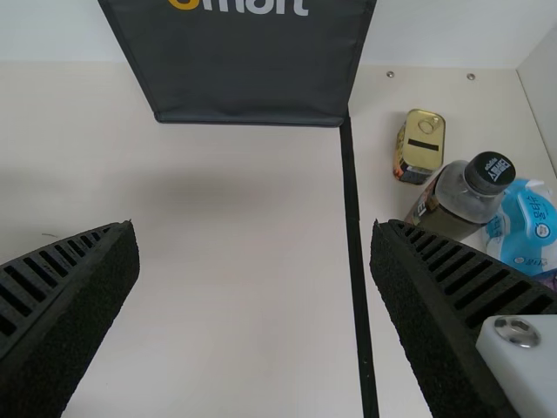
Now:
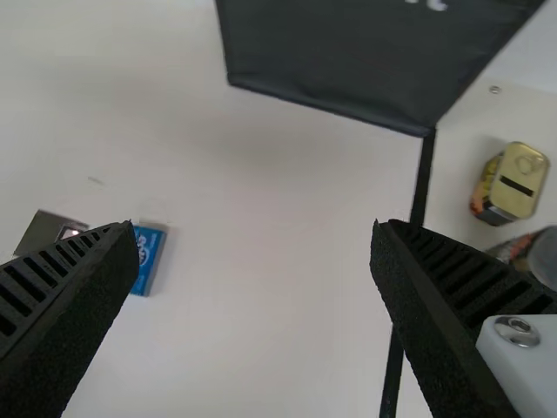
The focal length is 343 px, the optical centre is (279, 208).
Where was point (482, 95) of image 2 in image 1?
[381, 80]
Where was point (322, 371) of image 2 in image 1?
[298, 351]
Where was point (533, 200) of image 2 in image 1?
[441, 153]
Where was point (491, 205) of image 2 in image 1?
[407, 165]
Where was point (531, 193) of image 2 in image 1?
[437, 148]
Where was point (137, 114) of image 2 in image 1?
[79, 167]
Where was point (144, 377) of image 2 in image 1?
[131, 404]
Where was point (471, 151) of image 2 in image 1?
[383, 128]
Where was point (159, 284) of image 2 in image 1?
[129, 313]
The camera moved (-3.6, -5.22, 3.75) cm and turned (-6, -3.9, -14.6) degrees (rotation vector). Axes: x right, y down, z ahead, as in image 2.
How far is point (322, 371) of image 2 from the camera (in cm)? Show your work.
Same point in image 1: (298, 351)
Lens distortion: small
With the camera's turn undone = (298, 351) rotated by (6, 3.9, 14.6) degrees = (289, 314)
Shift in y = 314 - 371 = -57 px
Pixels from centre = 314 - 208 = 106 px
Depth = (focal length × move down - pixels from centre × move ahead) / shift = (343 × (-5.22) - 106 × 3.75) / (-57) = (-1790.46 - 397.5) / (-57) = -2187.96 / (-57) = 38.4 cm
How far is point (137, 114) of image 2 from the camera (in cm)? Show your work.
Same point in image 1: (79, 167)
Lens distortion: small
With the camera's turn undone = (79, 167) rotated by (6, 3.9, 14.6) degrees = (125, 86)
Shift in y = 86 - 114 = -28 px
Pixels from centre = 86 - 208 = -122 px
Depth = (focal length × move down - pixels from centre × move ahead) / shift = (343 × (-5.22) - (-122) × 3.75) / (-28) = (-1790.46 - (-457.5)) / (-28) = -1332.96 / (-28) = 47.6 cm
